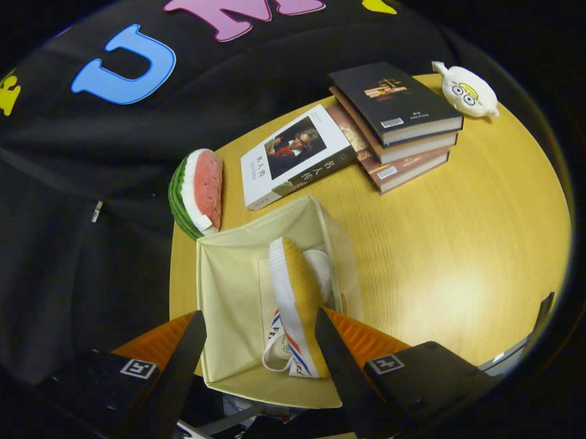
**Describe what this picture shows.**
A gripper with orange and black fingers reaches over an open fabric bin holding shoes, on a wooden table with books and plush items against a black cloth backdrop.

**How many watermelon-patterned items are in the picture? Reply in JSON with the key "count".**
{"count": 1}

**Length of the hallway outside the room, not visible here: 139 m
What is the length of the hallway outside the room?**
139 m

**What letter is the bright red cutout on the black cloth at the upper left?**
It's blue, not red; a U.

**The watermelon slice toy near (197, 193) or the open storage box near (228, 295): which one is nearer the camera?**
The open storage box

